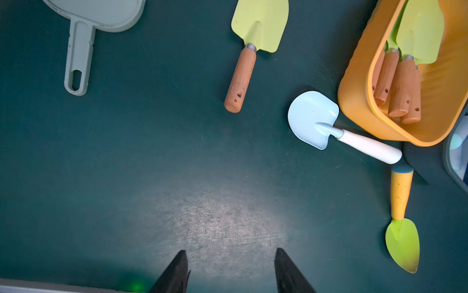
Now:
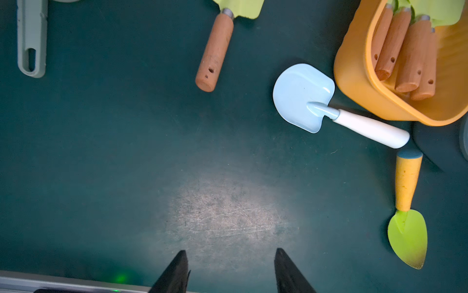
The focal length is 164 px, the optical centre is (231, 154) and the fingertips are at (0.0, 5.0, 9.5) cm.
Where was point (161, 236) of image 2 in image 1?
[182, 244]
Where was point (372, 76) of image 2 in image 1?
[373, 104]
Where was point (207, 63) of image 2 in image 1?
[236, 89]
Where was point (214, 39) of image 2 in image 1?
[241, 69]
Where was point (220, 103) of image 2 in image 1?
[241, 122]
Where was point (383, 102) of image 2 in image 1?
[380, 124]
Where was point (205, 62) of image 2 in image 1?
[234, 88]
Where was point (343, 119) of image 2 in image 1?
[346, 138]
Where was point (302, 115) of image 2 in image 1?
[311, 133]
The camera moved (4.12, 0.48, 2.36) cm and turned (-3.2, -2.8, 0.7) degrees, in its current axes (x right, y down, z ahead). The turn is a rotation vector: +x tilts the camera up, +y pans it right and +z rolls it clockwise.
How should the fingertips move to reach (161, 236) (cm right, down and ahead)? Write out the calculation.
Same point in image 1: (182, 244)
Lens distortion: small
With the camera's turn undone = (182, 244) rotated by (3.2, 2.8, -0.7) degrees = (193, 232)
Shift in x = 193 − 161 = 32 px
Pixels from centre = 193 − 231 = -38 px
Depth = (focal length × move right − pixels from centre × move ahead) ÷ shift = (164 × 4.12 − (-38) × 2.36) ÷ 32 = (675.68 − (-89.68)) ÷ 32 = 765.36 ÷ 32 = 23.9 cm
Right of the camera ≈ -10.2 cm
Down from the camera ≈ 11.2 cm
From the fingertips = (right, down, depth) − fingertips = (-10.2, 11.2, 23.9) − (0.0, 5.0, 9.5) = (-10.2, 6.2, 14.4) cm
If I closed now, would that point be between the fingertips? no
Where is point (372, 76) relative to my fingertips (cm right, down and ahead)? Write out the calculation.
Same point in image 1: (373, 104)
Lens distortion: small
With the camera's turn undone = (373, 104) rotated by (3.2, 2.8, -0.7) degrees = (390, 89)
Shift in x = 390 − 372 = 18 px
Pixels from centre = 390 − 231 = 159 px
Depth = (focal length × move right − pixels from centre × move ahead) ÷ shift = (164 × 4.12 − 159 × 2.36) ÷ 18 = (675.68 − 375.24) ÷ 18 = 300.44 ÷ 18 = 16.7 cm
Right of the camera ≈ 14.5 cm
Down from the camera ≈ -7.5 cm
From the fingertips = (right, down, depth) − fingertips = (14.5, -7.5, 16.7) − (0.0, 5.0, 9.5) = (14.5, -12.5, 7.2) cm
If I closed now, would that point be between the fingertips? no
